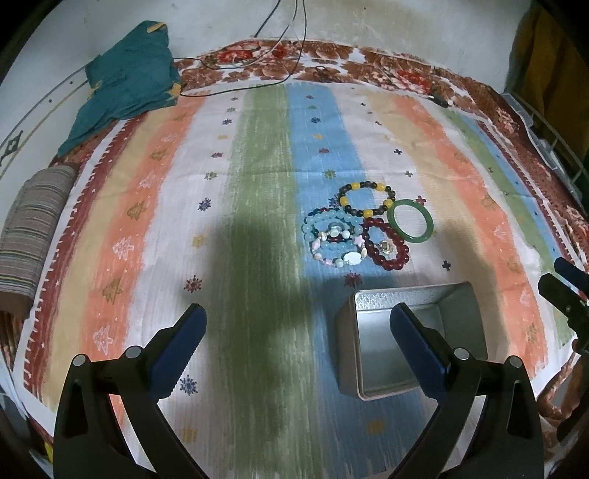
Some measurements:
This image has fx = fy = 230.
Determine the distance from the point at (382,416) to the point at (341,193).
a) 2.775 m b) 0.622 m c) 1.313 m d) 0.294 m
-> d) 0.294 m
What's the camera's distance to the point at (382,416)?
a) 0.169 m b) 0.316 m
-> a) 0.169 m
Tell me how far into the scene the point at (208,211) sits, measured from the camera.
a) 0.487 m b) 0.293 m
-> b) 0.293 m
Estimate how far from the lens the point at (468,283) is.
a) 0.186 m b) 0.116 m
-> a) 0.186 m
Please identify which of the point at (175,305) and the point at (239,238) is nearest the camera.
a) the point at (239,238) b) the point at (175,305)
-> b) the point at (175,305)
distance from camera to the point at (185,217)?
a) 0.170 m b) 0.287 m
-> b) 0.287 m
